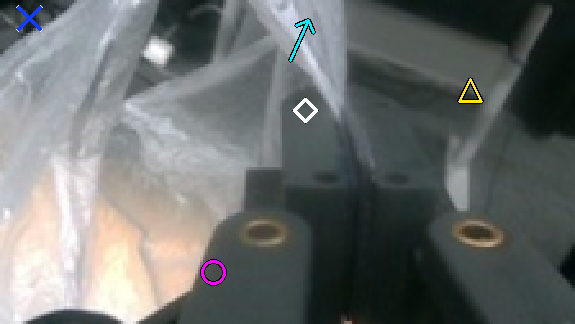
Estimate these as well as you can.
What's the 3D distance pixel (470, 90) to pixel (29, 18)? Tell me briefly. Somewhere around 1.27m.
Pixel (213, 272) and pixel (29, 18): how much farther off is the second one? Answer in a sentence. The gap is 1.68m.
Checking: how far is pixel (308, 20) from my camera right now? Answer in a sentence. It's roughly 0.11m from the lens.
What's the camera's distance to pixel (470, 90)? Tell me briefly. Depth: 1.63m.
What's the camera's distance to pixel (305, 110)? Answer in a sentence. The depth is 0.10m.
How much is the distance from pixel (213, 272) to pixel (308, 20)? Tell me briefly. Somewhere around 0.06m.
